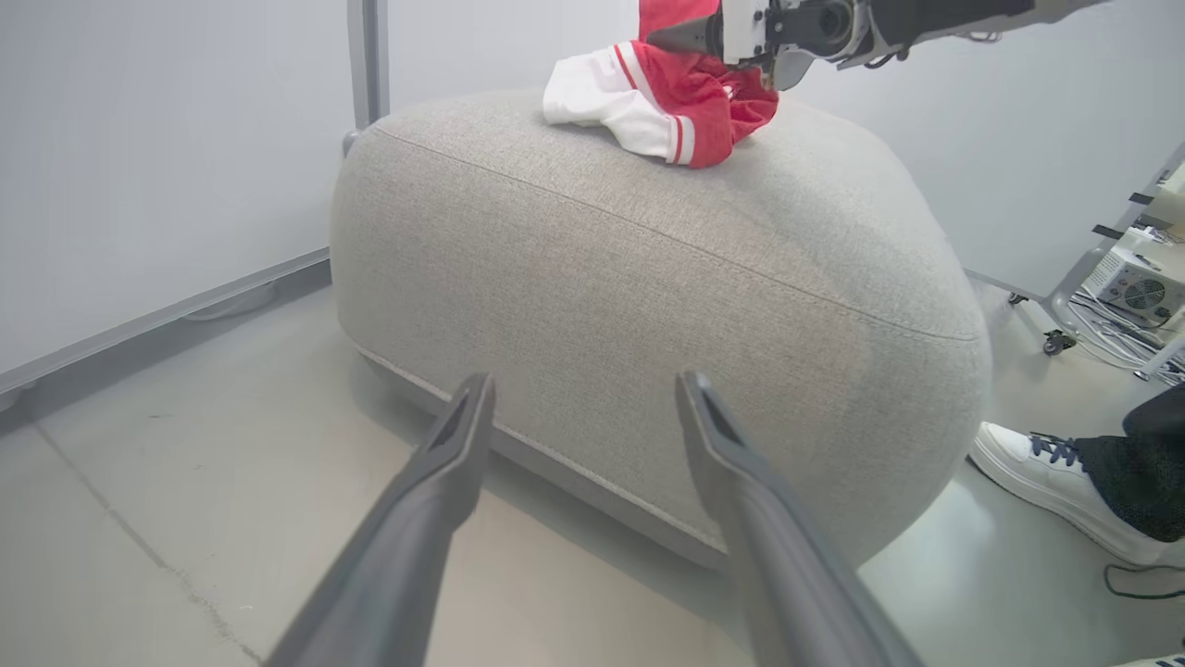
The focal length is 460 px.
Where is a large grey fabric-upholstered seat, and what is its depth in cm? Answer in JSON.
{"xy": [648, 306], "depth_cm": 30.1}
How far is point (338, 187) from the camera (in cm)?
40.7
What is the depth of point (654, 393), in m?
0.320
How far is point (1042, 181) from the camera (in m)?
1.032
